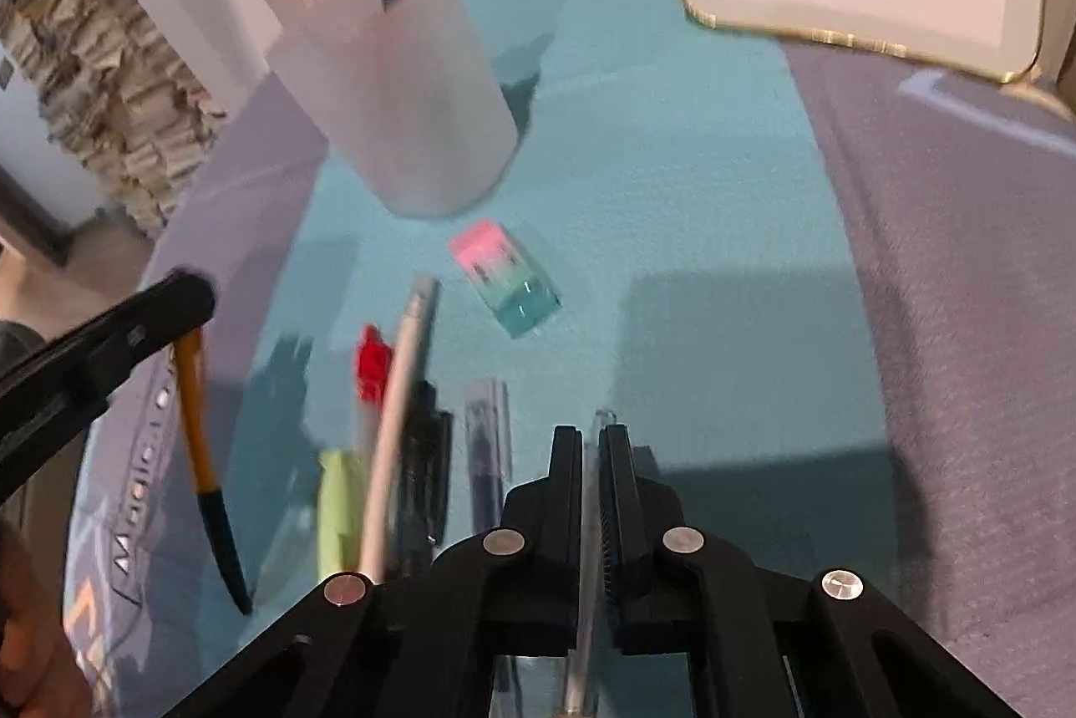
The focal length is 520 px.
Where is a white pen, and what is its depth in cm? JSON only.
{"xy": [395, 403], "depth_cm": 15.9}
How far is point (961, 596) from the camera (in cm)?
9.6
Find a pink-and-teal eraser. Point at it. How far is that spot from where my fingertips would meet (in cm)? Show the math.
Where the fingertips would meet: pixel (591, 448), depth ≈ 12.9 cm
Pink-and-teal eraser: pixel (505, 279), depth ≈ 17.4 cm
Forward = object depth − fingertip depth = 17.4 − 12.9 = 4.5 cm
Right of the fingertips ≈ -2.9 cm
Down from the fingertips ≈ -4.6 cm
Distance = √(forward² + right² + down²) = √(4.5² + (-2.9)² + (-4.6)²) = 7.1 cm
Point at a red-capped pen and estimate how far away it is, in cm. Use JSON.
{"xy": [371, 362], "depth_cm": 17.4}
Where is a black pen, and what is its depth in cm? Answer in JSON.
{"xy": [423, 472], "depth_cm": 15.1}
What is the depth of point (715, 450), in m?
0.138
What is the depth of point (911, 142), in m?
0.172
